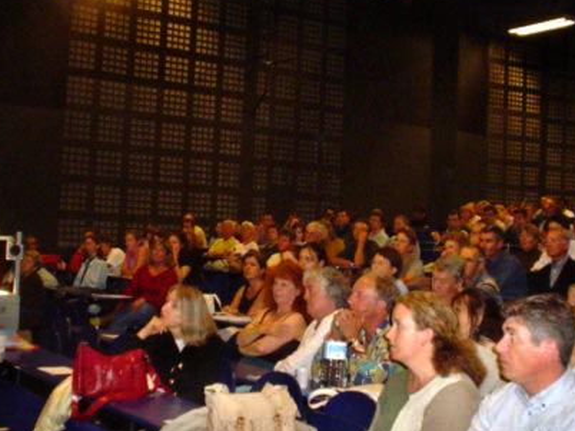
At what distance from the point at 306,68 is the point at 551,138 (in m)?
6.22

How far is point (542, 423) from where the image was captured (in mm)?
2619

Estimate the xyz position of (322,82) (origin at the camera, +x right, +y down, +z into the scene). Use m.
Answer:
(0.61, -2.33, 14.37)

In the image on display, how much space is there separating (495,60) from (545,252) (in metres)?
9.36

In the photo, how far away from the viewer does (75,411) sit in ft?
12.6

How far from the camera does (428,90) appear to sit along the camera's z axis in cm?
1564

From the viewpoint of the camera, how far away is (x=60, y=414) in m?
3.90

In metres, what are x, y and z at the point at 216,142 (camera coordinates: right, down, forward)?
(-1.14, -1.18, 13.29)

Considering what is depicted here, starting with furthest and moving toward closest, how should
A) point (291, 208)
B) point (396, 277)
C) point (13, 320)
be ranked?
point (291, 208), point (396, 277), point (13, 320)

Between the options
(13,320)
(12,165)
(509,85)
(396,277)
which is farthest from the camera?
(509,85)

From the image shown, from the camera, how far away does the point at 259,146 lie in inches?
540

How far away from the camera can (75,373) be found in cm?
377

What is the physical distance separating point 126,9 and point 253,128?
110 inches

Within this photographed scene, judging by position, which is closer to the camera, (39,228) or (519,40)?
(39,228)

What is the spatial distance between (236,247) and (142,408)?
7710 mm

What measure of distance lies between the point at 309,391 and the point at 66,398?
136 cm

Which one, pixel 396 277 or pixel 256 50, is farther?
pixel 256 50

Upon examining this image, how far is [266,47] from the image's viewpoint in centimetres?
1370

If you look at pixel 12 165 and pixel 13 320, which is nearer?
pixel 13 320

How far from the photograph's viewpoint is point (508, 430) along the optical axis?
2705 mm

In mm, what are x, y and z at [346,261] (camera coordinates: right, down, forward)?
(726, 557, 10112)

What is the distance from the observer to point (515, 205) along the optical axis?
1491 centimetres

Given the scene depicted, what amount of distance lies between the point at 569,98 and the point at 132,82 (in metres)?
9.99
